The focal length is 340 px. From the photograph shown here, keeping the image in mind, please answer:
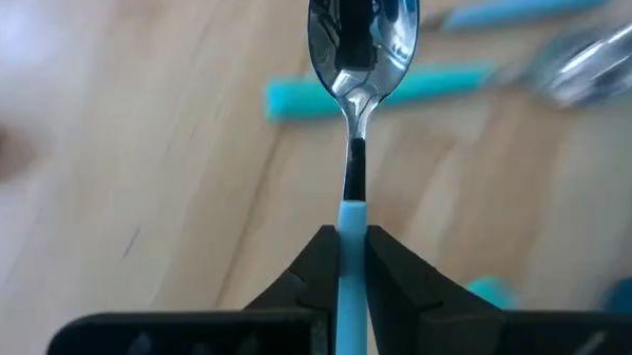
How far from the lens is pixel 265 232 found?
0.179m

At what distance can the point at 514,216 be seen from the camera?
17.4 centimetres

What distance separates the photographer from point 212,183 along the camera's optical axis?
0.595ft

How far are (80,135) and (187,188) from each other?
6.6 centimetres

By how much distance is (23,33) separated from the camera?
0.623 ft

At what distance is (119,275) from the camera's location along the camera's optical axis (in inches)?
7.14

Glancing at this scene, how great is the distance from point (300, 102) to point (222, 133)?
0.046m

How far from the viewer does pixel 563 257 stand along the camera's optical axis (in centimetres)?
17.1

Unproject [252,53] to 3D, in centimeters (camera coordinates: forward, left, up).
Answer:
(18.4, 3.4, 6.7)

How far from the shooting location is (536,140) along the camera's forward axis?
17.5 cm

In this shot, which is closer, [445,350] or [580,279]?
[445,350]

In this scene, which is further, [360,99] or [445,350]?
[360,99]

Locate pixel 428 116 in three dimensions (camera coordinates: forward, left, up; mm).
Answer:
(178, -59, 32)

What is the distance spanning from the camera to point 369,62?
92 mm

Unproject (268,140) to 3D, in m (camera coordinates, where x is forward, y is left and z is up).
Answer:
(0.181, 0.025, 0.019)

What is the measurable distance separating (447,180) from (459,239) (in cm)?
3.1

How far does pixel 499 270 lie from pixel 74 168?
232mm

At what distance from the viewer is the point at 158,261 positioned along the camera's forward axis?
0.181m

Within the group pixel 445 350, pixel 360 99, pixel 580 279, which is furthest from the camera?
pixel 580 279

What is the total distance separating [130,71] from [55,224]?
0.304 feet

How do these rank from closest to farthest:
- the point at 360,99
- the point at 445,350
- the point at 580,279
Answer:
the point at 445,350 → the point at 360,99 → the point at 580,279

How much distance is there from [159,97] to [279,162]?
0.243 ft
